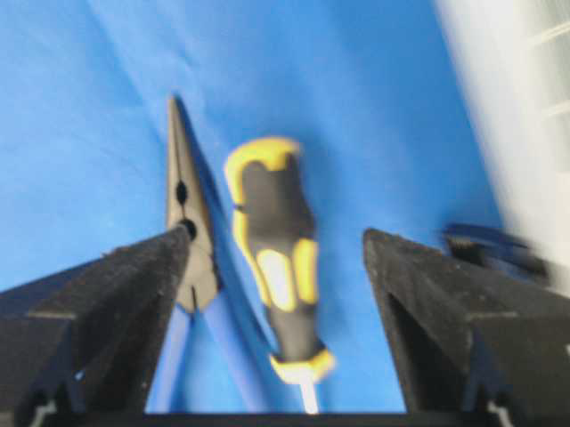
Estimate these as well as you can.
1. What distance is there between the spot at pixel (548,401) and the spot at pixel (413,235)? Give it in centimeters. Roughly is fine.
about 14 cm
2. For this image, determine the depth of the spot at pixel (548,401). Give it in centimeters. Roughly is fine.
about 8 cm
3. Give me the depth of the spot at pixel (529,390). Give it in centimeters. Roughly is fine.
about 8 cm
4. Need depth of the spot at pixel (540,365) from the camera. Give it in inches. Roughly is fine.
about 3 in
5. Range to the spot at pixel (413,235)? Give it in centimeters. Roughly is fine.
about 21 cm
